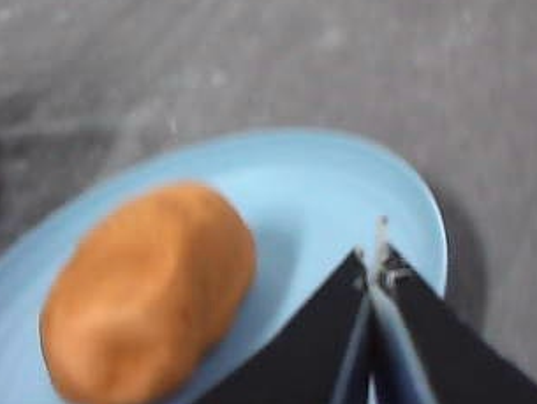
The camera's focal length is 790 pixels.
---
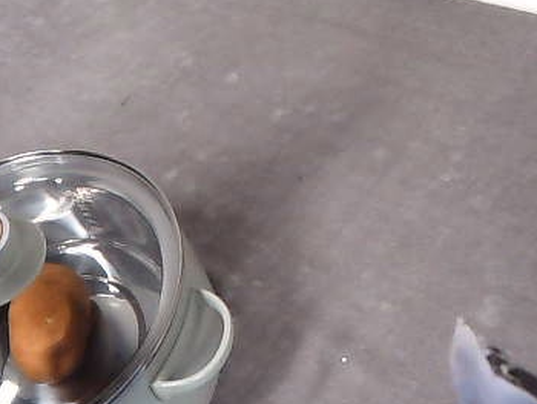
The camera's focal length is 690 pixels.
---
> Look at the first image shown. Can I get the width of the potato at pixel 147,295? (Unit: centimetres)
About 5.9 cm
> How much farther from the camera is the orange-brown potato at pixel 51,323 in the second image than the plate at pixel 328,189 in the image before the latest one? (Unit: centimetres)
12.9 cm
